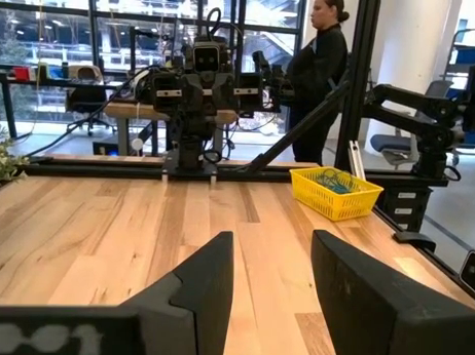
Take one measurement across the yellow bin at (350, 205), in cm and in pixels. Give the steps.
True size ≈ 16.5 cm
Opposite edges: (291, 175), (371, 210)
Size in the image = √((371 − 291)² + (210 − 175)²) = 87 px
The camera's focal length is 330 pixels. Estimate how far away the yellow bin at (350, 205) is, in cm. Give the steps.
Distance = focal length × true size / size in the image = 330 × 16.5 / 87 = 62.6 cm
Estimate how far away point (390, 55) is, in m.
3.624
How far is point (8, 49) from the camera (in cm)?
354.3
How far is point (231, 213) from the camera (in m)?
0.600
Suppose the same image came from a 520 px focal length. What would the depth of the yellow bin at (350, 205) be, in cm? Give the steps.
Distance = focal length × true size / size in the image = 520 × 16.5 / 87 = 98.6 cm
